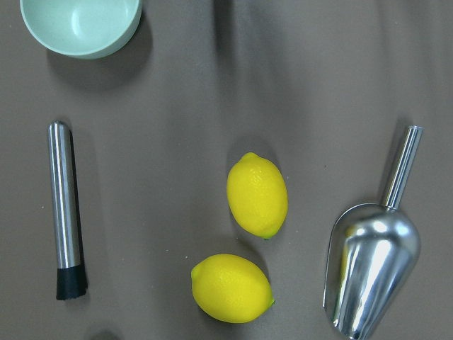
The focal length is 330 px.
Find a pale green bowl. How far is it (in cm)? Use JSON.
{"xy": [78, 28], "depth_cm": 40.2}
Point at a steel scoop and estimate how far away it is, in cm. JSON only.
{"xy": [375, 241], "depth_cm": 35.4}
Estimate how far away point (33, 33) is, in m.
0.355
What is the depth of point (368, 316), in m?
0.355
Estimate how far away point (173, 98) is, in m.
0.400
